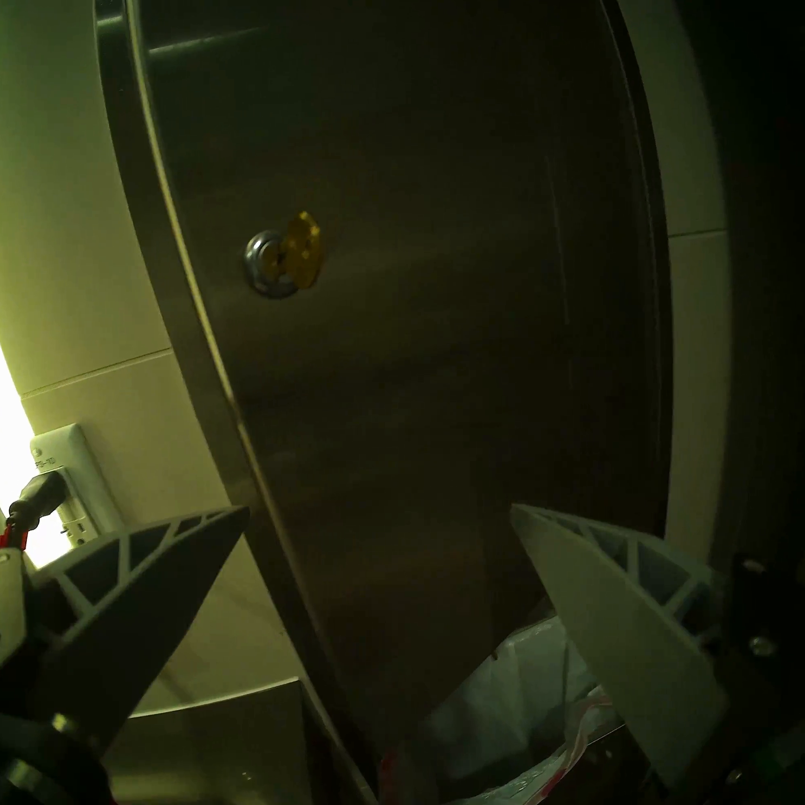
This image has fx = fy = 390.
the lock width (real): 5.9 centimeters
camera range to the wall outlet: 27.5 centimeters
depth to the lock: 27.6 centimeters
